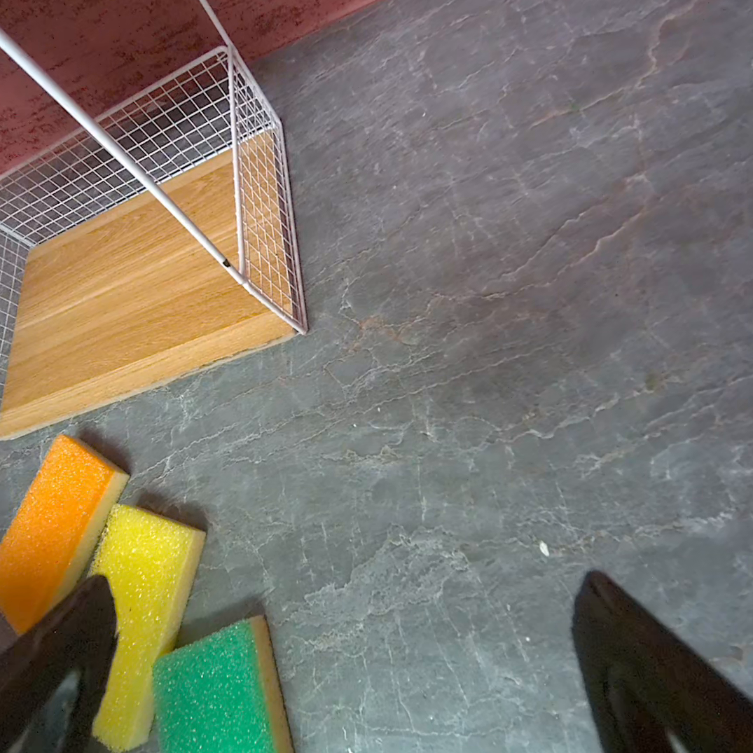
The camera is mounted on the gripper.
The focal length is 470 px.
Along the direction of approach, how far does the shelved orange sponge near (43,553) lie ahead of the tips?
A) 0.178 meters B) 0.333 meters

A

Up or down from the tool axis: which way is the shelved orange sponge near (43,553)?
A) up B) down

B

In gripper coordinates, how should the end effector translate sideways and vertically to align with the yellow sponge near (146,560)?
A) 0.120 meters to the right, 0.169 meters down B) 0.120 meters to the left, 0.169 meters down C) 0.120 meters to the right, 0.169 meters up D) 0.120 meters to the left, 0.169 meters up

B

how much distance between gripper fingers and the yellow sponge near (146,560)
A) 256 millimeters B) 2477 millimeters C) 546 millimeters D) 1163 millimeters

A

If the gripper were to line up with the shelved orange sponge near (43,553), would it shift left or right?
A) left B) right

A

